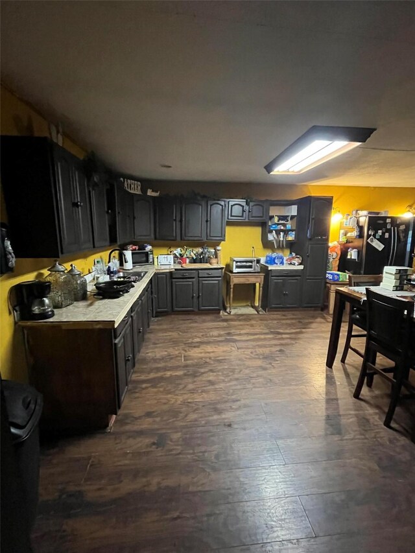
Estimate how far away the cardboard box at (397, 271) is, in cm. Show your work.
Edge pixels: (383, 270), (412, 271)
Physical span: about 30.5 cm
Span in pixels = sqrt((412 - 383)^2 + (271 - 270)^2) = 29 px
Focal length: about 240 px
Depth = focal length * physical span / span in pixels = 240 * 30.5 / 29 = 252.4 cm
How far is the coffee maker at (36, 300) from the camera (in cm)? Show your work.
Edge pixels: (13, 307), (53, 307)
Physical span: about 28.6 cm
Span in pixels = 53 - 13 = 40 px
Depth = focal length * physical span / span in pixels = 240 * 28.6 / 40 = 171.6 cm
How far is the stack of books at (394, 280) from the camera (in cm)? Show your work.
Edge pixels: (382, 275), (411, 274)
Physical span: about 31.0 cm
Span in pixels = sqrt((411 - 382)^2 + (275 - 274)^2) = 29 px
Depth = focal length * physical span / span in pixels = 240 * 31.0 / 29 = 256.6 cm
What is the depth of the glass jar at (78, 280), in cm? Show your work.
Edge pixels: (72, 263), (80, 301)
Physical span: about 35.2 cm
Span in pixels = sqrt((80 - 72)^2 + (301 - 263)^2) = 39 px
Depth = focal length * physical span / span in pixels = 240 * 35.2 / 39 = 216.6 cm
